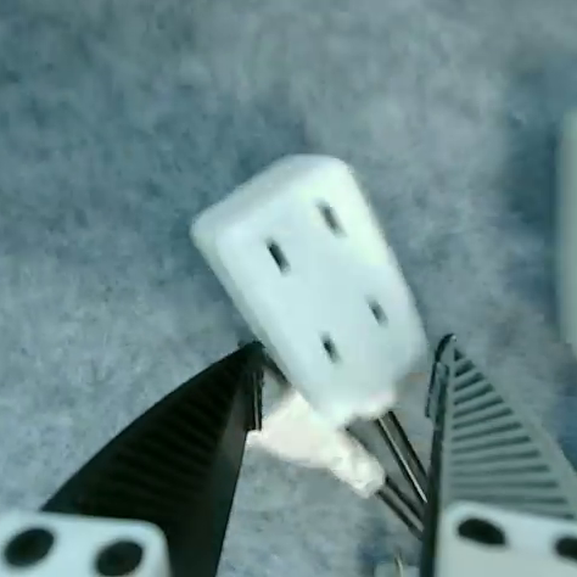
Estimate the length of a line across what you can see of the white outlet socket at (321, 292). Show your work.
Real span ≈ 3.6 cm
Endpoints: (256, 335), (390, 248)
Span in pixels = √((390 − 256)² + (335 − 248)²) = 160 px
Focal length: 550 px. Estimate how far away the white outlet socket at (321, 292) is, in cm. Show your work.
Depth = focal length × real span / span in pixels = 550 × 3.6 / 160 = 12.4 cm
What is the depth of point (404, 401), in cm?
14.9
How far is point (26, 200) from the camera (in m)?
0.131
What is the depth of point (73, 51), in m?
0.119
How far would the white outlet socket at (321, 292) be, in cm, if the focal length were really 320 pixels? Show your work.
Depth = focal length × real span / span in pixels = 320 × 3.6 / 160 = 7.2 cm
